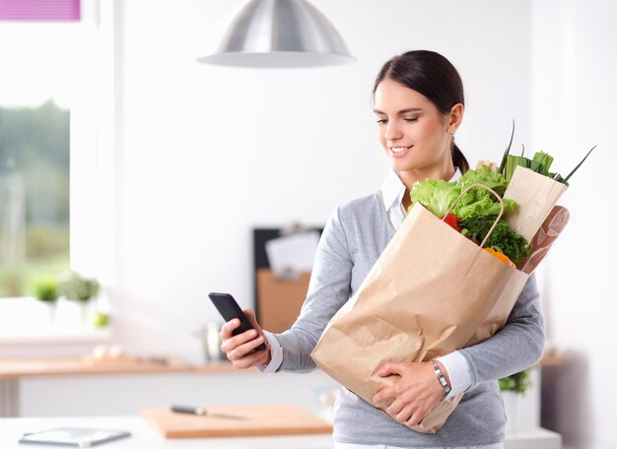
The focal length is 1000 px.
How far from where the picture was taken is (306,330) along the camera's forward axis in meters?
1.87

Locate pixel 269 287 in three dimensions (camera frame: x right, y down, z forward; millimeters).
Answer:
(-181, 291, 4656)

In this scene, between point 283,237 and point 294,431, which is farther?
point 283,237

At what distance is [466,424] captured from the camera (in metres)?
1.79

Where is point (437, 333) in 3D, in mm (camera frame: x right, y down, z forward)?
(208, 176, 1623)

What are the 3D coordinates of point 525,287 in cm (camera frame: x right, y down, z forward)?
(39, 11, 182)

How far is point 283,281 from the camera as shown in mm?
4664

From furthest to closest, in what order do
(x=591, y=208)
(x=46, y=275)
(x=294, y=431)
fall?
(x=46, y=275) → (x=591, y=208) → (x=294, y=431)

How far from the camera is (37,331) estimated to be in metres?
4.62

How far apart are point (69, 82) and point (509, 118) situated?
216cm

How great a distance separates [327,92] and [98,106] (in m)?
1.10

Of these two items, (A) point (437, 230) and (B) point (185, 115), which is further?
(B) point (185, 115)

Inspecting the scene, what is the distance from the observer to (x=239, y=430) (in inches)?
107

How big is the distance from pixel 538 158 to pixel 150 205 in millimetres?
3183

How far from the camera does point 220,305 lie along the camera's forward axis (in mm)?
1727

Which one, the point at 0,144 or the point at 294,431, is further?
the point at 0,144

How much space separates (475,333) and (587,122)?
106 inches

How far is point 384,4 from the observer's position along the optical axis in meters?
4.83

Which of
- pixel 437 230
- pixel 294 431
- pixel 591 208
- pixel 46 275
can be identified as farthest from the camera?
pixel 46 275

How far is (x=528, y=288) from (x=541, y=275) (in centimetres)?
291

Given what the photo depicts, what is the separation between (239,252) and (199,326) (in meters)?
0.39

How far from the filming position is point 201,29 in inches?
185

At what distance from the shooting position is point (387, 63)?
1935mm
